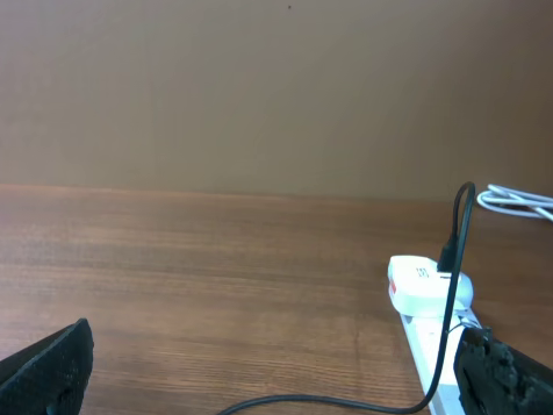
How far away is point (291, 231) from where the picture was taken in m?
0.530

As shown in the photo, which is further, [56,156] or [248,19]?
[56,156]

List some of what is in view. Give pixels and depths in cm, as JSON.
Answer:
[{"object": "white block", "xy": [425, 283], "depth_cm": 33.7}]

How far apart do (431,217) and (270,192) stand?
262mm

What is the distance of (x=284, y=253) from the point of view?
47.9 centimetres

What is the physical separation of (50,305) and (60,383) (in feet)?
1.164

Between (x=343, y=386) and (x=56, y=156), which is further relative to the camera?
(x=56, y=156)

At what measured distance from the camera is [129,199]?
612 mm

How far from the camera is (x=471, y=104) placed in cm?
56.3

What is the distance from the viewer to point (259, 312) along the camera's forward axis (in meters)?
0.380

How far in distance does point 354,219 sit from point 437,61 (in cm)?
25.6

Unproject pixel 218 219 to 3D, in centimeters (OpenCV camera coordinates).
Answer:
(-8.5, 1.7, 56.1)

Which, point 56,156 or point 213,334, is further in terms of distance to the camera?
point 56,156

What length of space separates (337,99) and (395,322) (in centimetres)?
34.2

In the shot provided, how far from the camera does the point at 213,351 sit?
0.332 m

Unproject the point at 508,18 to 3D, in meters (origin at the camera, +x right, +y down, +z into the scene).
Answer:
(0.317, -0.259, 0.510)

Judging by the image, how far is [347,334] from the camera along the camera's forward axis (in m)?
0.355

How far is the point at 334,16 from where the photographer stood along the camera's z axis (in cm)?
52.0
